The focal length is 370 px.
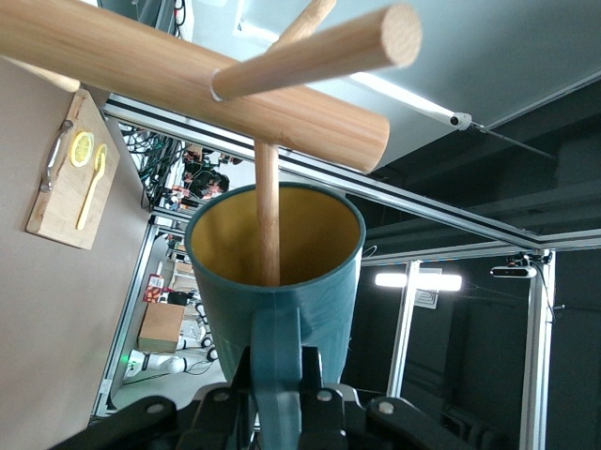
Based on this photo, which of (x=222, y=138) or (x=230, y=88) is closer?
(x=230, y=88)

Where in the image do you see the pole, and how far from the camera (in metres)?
(189,76), 0.119 metres

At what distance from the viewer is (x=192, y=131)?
0.737 m

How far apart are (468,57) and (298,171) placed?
2.028m

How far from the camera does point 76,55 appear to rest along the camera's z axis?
4.40 inches

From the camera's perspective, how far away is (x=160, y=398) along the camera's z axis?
4.43 inches

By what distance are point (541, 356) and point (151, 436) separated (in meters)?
1.225

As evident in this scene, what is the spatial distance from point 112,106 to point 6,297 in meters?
0.378

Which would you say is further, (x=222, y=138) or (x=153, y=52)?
(x=222, y=138)

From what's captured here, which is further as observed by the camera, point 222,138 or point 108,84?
point 222,138

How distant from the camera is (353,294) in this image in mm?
162

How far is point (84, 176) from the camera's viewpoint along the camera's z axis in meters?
0.663

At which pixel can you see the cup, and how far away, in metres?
(283, 306), 0.139 metres

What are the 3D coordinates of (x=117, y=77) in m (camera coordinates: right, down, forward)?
(-0.060, -0.049, 0.117)

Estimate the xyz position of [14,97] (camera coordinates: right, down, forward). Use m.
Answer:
(-0.334, -0.152, 0.418)

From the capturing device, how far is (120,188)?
104.8 cm

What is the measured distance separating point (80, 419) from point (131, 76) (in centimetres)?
177.2

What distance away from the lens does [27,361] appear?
687 millimetres

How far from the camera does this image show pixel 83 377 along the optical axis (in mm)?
1277
